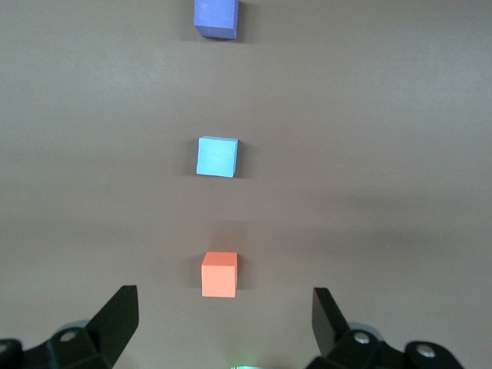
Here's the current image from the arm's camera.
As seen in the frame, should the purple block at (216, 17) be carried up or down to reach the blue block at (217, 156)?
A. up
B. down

B

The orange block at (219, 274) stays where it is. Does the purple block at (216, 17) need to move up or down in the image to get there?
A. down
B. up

A

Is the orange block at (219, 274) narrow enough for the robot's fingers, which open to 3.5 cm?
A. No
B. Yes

A

